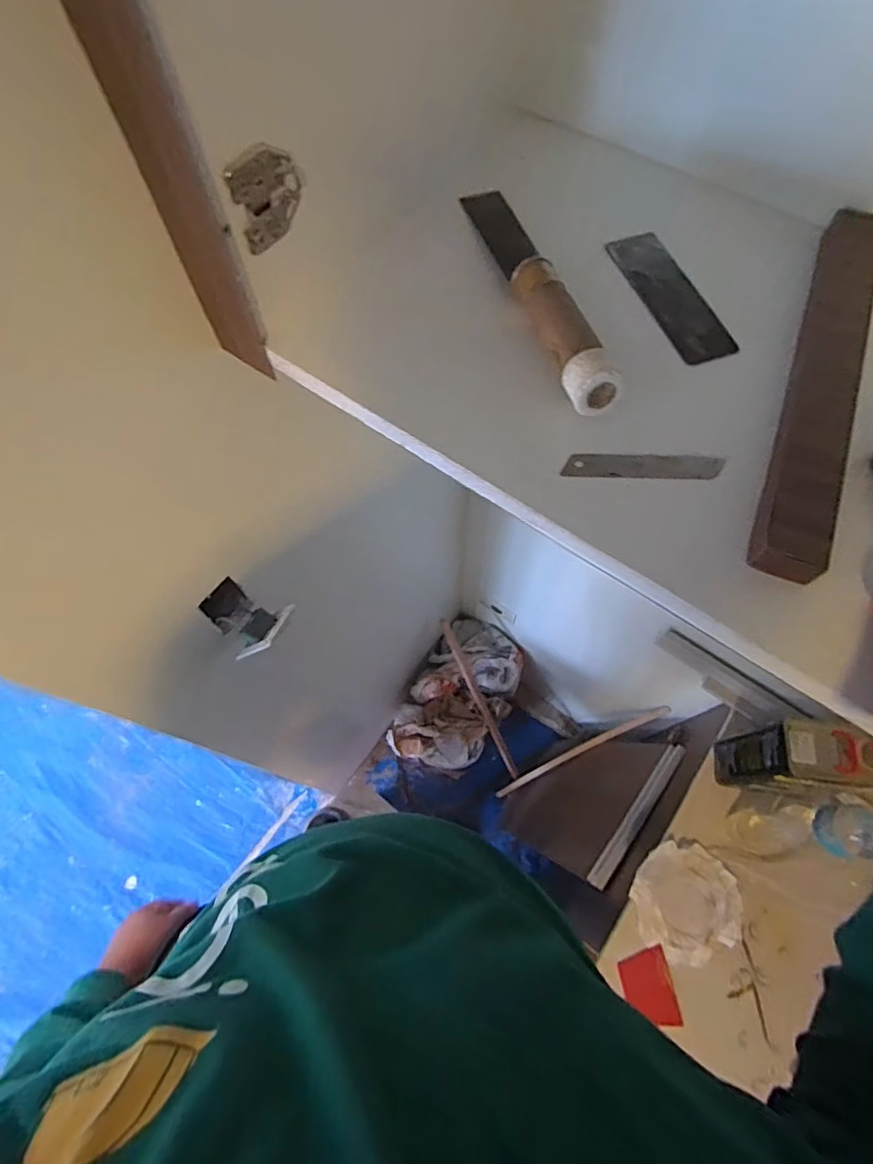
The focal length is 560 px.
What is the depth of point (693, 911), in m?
0.896
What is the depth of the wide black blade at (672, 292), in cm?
41.2
